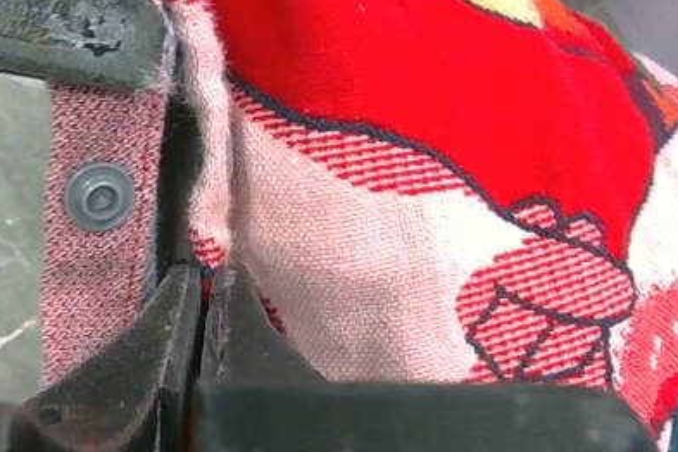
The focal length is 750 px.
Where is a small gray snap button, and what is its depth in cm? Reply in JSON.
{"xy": [99, 194], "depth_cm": 12.0}
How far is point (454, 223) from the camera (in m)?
0.143
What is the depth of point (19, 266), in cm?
37.5
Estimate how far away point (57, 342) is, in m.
0.127
